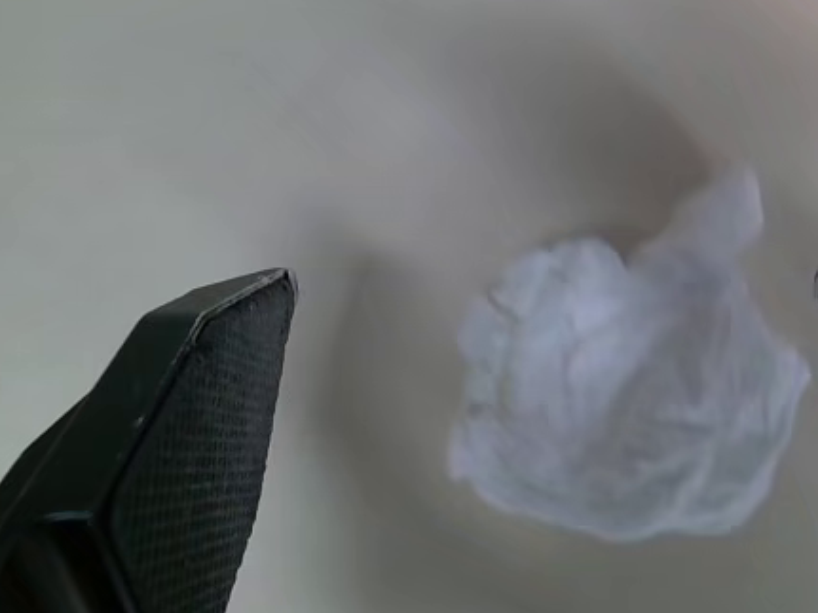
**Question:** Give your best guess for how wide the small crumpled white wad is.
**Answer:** 0.052 m

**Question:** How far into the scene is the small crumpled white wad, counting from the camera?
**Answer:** 0.108 m

